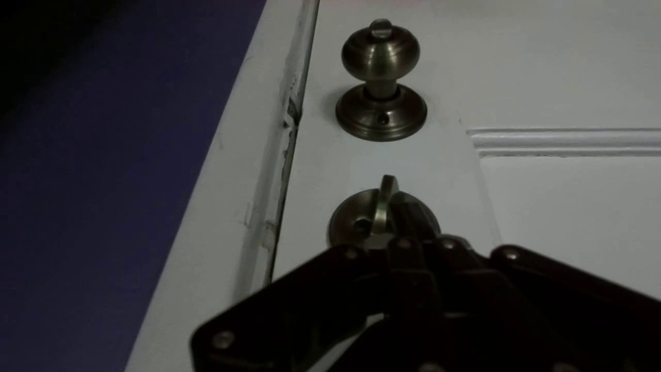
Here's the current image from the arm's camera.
<question>Let me check the distance from point (90, 136) to point (214, 122). (in inches) A rough figure will do.</question>
<answer>Around 4 inches.</answer>
<question>Depth reading at point (82, 318), in inches? A rough figure will do.</question>
<answer>Its depth is about 8 inches.</answer>
<question>Any idea how far point (82, 318) is from point (219, 155), in inches? A rough figure will do.</question>
<answer>roughly 5 inches</answer>
<question>What's the range from the camera to point (219, 155), in inches? A rough figure will do.</question>
<answer>It's roughly 10 inches from the lens.</answer>
<question>What is the depth value of point (214, 122), in inches? A rough figure will do.</question>
<answer>That's 12 inches.</answer>
